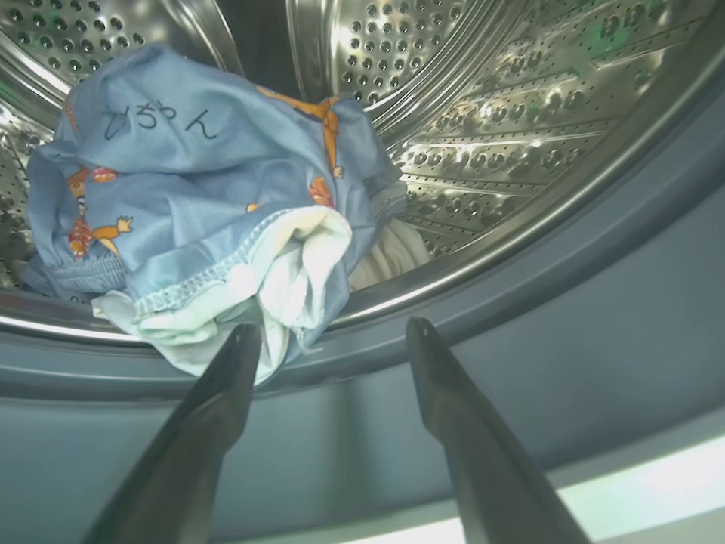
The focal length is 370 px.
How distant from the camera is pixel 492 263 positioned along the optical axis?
14.2 centimetres

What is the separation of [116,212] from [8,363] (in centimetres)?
6.7

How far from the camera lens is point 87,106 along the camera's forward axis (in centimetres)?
14.1

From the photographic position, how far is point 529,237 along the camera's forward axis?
0.136 m

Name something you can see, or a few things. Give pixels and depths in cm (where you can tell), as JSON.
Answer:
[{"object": "clothes", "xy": [200, 196], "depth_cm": 12.0}, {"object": "steel drum", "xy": [503, 91]}, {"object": "grey gasket", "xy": [616, 286]}]

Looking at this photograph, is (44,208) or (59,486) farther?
(44,208)

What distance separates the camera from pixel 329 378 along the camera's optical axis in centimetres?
14.6

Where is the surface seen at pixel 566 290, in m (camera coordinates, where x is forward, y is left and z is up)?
(0.124, -0.067, -0.006)

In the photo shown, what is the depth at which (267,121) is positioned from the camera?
0.126m

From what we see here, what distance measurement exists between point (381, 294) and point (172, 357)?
8.4 centimetres

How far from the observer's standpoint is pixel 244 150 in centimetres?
12.6

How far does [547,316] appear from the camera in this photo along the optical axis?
12.4 centimetres

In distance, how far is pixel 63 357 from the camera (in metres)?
0.131

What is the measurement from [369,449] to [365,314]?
5.1cm

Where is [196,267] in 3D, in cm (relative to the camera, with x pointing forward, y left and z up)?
(11.3, 5.2, 0.1)

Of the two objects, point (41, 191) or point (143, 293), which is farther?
point (41, 191)

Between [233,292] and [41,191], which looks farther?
[41,191]
